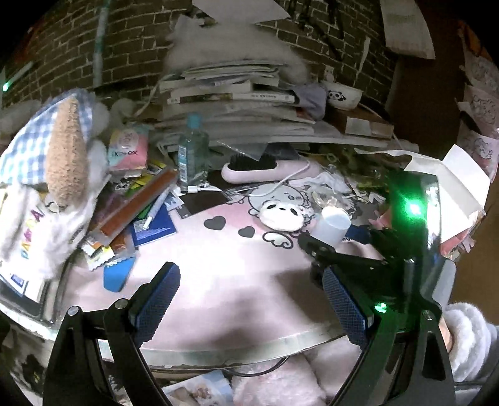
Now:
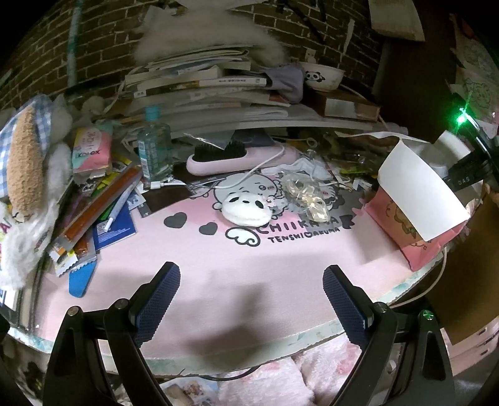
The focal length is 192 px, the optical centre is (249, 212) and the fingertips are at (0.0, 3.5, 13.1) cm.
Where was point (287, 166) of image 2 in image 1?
[312, 179]
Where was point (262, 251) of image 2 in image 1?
[295, 254]
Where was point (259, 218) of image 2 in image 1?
[293, 224]
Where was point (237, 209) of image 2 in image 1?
[274, 215]
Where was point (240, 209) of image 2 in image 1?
[277, 215]
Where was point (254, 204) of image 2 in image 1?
[289, 211]
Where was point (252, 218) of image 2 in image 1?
[287, 224]
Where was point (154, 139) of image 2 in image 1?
[193, 146]
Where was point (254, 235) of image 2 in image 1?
[288, 239]
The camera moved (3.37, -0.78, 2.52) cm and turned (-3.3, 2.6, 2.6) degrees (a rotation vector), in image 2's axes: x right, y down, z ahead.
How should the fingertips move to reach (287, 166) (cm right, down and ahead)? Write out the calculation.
In image 1: (312, 179)
Lens distortion: too large to triangulate
Depth by eye ≈ 32.3 cm
Right of the camera ≈ 6.7 cm
Down from the camera ≈ -8.1 cm
Offset = (right, down, depth) − fingertips = (6.7, -8.1, 32.3) − (0.0, 3.5, 13.1) = (6.7, -11.6, 19.2) cm
Is that point where the fingertips would close? no
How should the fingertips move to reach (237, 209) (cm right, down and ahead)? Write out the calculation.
In image 1: (274, 215)
Lens distortion: small
With the camera's turn undone = (274, 215) rotated by (3.3, -2.6, -2.6) degrees = (265, 203)
Shift in x = 265 − 237 = 28 px
Pixels from centre = 265 − 249 = 16 px
Depth = (focal length × move right − pixels from centre × move ahead) / shift = (192 × 3.37 − 16 × 2.52) / 28 = (647.04 − 40.32) / 28 = 606.72 / 28 = 21.7 cm
Right of the camera = (x − centre x) × depth / focal length = (237 − 249) × 21.7 / 192 = -1.4 cm
Down from the camera = (y − centre y) × depth / focal length = (209 − 212) × 21.7 / 192 = -0.3 cm
Offset = (right, down, depth) − fingertips = (-1.4, -0.3, 21.7) − (0.0, 3.5, 13.1) = (-1.4, -3.8, 8.6) cm
Is that point where the fingertips would close? no
